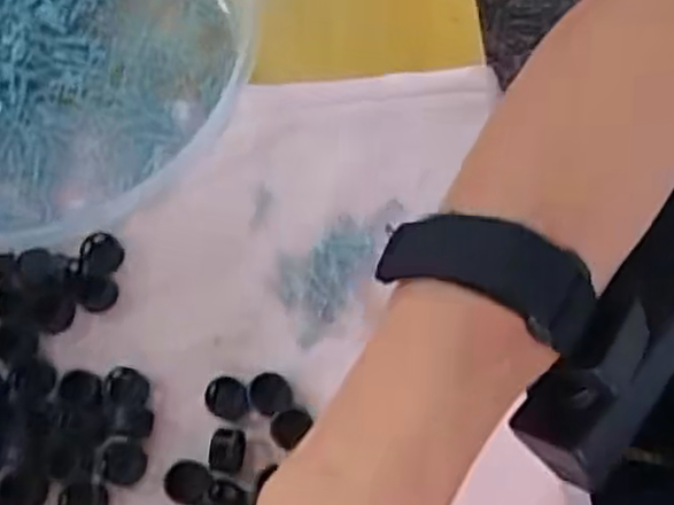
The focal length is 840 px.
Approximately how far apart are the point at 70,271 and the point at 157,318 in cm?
4.4

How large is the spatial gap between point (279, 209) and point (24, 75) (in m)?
0.140

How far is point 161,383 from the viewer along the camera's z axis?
1.177 feet

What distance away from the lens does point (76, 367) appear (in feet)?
1.184

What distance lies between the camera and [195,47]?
0.414 metres

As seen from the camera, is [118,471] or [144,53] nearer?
[118,471]

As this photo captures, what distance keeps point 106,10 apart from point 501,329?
0.285 metres

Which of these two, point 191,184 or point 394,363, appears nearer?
point 394,363

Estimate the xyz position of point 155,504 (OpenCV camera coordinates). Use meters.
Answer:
(-0.071, 0.099, 0.338)

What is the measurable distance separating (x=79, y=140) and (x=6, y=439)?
0.138 m

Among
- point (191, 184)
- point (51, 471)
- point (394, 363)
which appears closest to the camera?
point (394, 363)

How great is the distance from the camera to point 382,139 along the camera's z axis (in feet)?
1.274

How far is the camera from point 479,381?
239mm

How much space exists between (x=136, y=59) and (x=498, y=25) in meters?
0.718

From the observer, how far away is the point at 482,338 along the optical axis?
0.788 ft

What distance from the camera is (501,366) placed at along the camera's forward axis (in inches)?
9.51

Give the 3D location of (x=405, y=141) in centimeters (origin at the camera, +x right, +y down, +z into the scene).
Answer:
(3.2, -5.2, 38.7)

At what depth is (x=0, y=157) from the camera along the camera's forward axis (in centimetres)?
39.8

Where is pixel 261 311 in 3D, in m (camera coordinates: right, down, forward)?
(-0.032, 0.026, 0.368)

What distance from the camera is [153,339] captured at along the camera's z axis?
366 millimetres

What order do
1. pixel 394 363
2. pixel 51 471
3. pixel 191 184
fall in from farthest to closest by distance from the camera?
pixel 191 184 → pixel 51 471 → pixel 394 363

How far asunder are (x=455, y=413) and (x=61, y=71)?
0.274m

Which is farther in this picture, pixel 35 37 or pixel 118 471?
pixel 35 37
